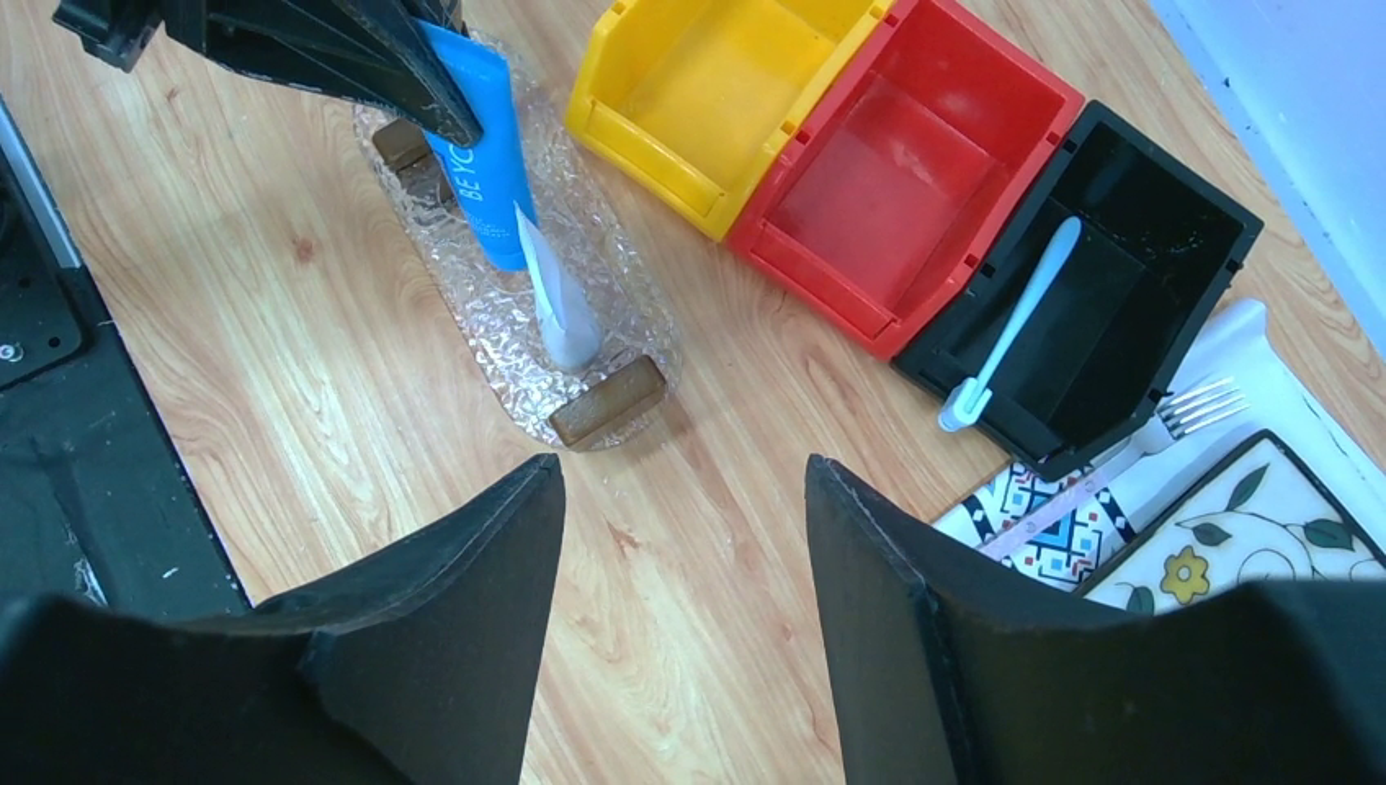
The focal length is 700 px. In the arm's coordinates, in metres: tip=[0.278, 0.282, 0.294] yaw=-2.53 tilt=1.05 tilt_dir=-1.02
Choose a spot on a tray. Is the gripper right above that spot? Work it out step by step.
Tray: pixel (476, 350)
Where the gripper would land: (633, 495)
Error right in the image ≈ -0.096 m
Error up in the image ≈ 0.087 m
Image right, in the arm's axes = (cos(yaw), sin(yaw)) = (cos(-2.53), sin(-2.53)) = (-0.819, -0.574)
Image up, in the arm's axes = (-sin(yaw), cos(yaw)) = (0.574, -0.819)
Move = error right × image right + error up × image up = -0.096 × (-0.819, -0.574) + 0.087 × (0.574, -0.819) = (0.129, -0.016) m
Goal = tip + move = (0.278, 0.282) + (0.129, -0.016) = (0.407, 0.266) m
Distance to move = √(0.129² + (-0.016)²) = 0.130 m
Lined up (within 0.02 m)? 0.130 ≥ 0.02, so no
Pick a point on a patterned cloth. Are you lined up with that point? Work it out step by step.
Patterned cloth: pixel (1064, 524)
Where the gripper would land: (633, 495)
Error right in the image ≈ 0.267 m
Error up in the image ≈ -0.018 m
Image right, in the arm's axes = (cos(yaw), sin(yaw)) = (cos(-2.53), sin(-2.53)) = (-0.819, -0.574)
Image up, in the arm's axes = (-sin(yaw), cos(yaw)) = (0.574, -0.819)
Move = error right × image right + error up × image up = 0.267 × (-0.819, -0.574) + (-0.018) × (0.574, -0.819) = (-0.229, -0.139) m
Goal = tip + move = (0.278, 0.282) + (-0.229, -0.139) = (0.049, 0.143) m
Distance to move = √((-0.229)² + (-0.139)²) = 0.268 m
Lined up (within 0.02 m)? 0.268 ≥ 0.02, so no
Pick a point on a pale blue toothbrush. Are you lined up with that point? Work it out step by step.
Pale blue toothbrush: pixel (1017, 319)
Where the gripper would land: (633, 495)
Error right in the image ≈ 0.224 m
Error up in the image ≈ 0.102 m
Image right, in the arm's axes = (cos(yaw), sin(yaw)) = (cos(-2.53), sin(-2.53)) = (-0.819, -0.574)
Image up, in the arm's axes = (-sin(yaw), cos(yaw)) = (0.574, -0.819)
Move = error right × image right + error up × image up = 0.224 × (-0.819, -0.574) + 0.102 × (0.574, -0.819) = (-0.125, -0.212) m
Goal = tip + move = (0.278, 0.282) + (-0.125, -0.212) = (0.153, 0.070) m
Distance to move = √((-0.125)² + (-0.212)²) = 0.246 m
Lined up (within 0.02 m)? 0.246 ≥ 0.02, so no
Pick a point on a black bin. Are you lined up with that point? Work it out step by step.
Black bin: pixel (1144, 246)
Where the gripper would land: (633, 495)
Error right in the image ≈ 0.328 m
Error up in the image ≈ 0.159 m
Image right, in the arm's axes = (cos(yaw), sin(yaw)) = (cos(-2.53), sin(-2.53)) = (-0.819, -0.574)
Image up, in the arm's axes = (-sin(yaw), cos(yaw)) = (0.574, -0.819)
Move = error right × image right + error up × image up = 0.328 × (-0.819, -0.574) + 0.159 × (0.574, -0.819) = (-0.177, -0.318) m
Goal = tip + move = (0.278, 0.282) + (-0.177, -0.318) = (0.101, -0.036) m
Distance to move = √((-0.177)² + (-0.318)²) = 0.364 m
Lined up (within 0.02 m)? 0.364 ≥ 0.02, so no
